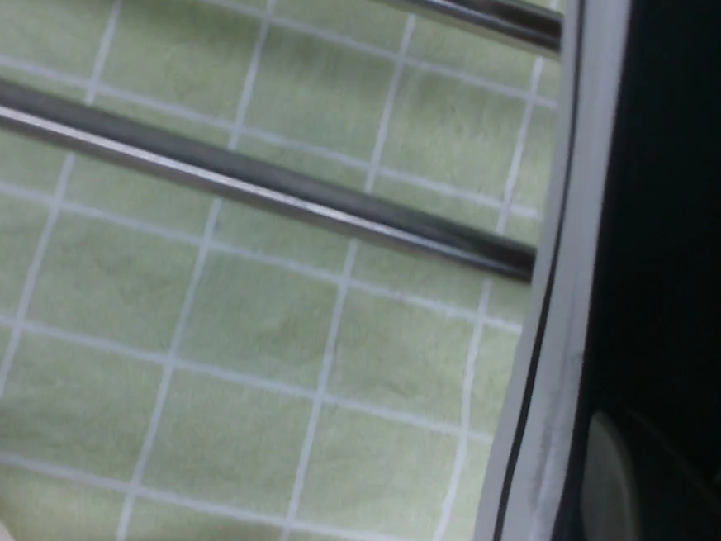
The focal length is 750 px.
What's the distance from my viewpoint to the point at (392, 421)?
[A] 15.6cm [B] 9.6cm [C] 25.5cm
C
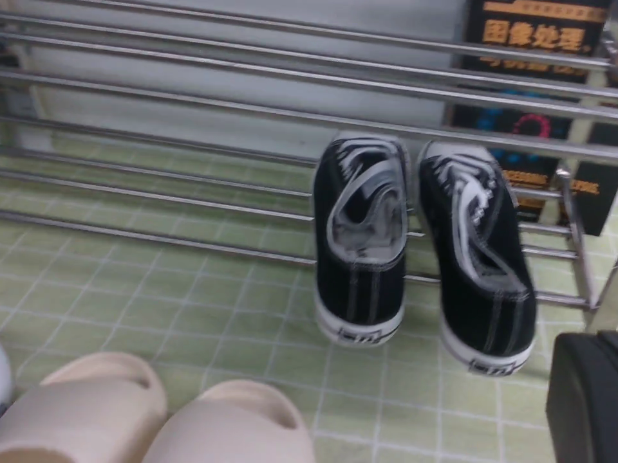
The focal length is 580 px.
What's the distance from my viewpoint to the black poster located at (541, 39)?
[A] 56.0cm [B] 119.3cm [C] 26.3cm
A
